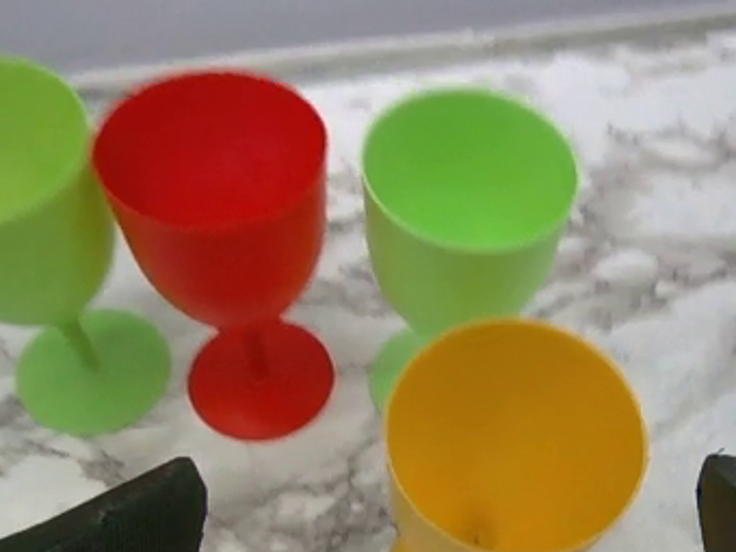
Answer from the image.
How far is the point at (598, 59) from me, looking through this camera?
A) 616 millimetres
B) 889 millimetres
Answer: A
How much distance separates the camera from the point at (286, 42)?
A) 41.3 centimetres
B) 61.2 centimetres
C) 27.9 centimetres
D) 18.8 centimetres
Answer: B
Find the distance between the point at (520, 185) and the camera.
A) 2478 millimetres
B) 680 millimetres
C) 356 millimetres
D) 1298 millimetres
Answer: C
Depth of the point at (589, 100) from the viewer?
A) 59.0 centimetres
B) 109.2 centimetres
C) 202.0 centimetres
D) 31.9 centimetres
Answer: A
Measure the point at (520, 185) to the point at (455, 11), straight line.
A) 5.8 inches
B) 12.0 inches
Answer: B
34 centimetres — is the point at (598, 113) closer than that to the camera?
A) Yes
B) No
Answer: B
